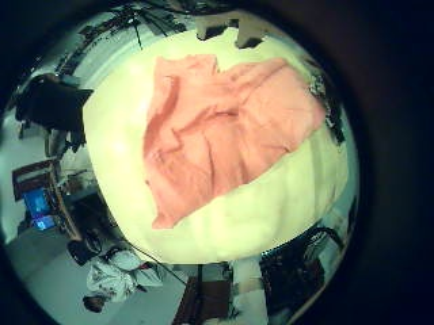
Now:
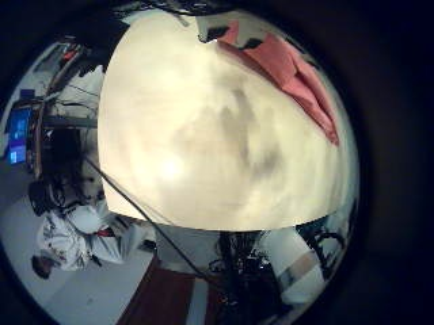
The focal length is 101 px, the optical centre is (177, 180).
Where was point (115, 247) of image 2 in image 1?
[154, 274]
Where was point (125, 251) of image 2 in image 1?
[163, 275]
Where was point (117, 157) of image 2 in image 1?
[136, 241]
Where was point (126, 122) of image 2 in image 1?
[132, 229]
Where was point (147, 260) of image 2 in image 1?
[183, 277]
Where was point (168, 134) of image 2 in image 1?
[151, 234]
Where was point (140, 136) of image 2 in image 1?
[141, 234]
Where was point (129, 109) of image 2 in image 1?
[130, 224]
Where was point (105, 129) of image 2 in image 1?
[124, 229]
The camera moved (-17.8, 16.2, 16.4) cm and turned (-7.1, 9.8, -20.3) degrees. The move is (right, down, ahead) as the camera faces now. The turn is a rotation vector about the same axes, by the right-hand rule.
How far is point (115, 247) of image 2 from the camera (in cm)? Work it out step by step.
In image 1: (154, 274)
Lens distortion: too large to triangulate
Estimated depth ≈ 64.4 cm
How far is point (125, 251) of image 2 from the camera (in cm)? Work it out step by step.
In image 1: (163, 275)
Lens distortion: too large to triangulate
Estimated depth ≈ 66.0 cm
